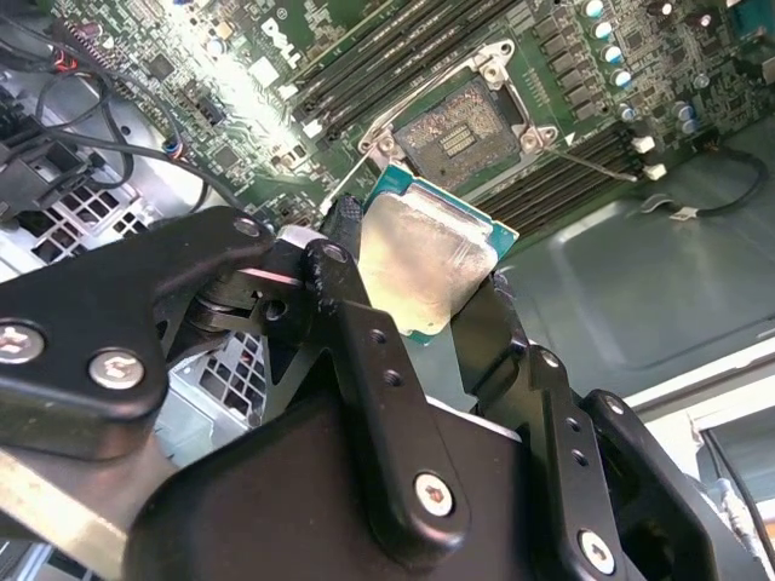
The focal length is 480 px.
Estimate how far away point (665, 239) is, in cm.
26.5
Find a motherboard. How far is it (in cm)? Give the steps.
Pixel: (534, 108)
Edges: (176, 118), (759, 118)
Span in pixels = 759 - 176 = 583 px
Real span ≈ 34.0 cm
Distance from the camera = focal length × real span / span in pixels = 480 × 34.0 / 583 = 28.0 cm
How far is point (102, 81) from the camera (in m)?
0.269
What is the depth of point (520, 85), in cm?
26.7
